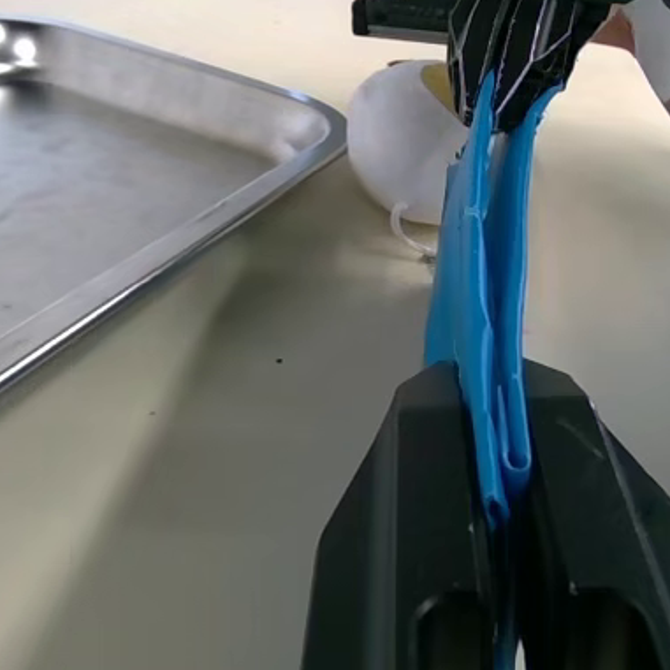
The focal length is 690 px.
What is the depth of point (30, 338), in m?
0.15
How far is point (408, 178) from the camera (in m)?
0.25
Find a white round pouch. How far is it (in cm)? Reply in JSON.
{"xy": [400, 131], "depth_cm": 25.2}
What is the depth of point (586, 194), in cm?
34.6
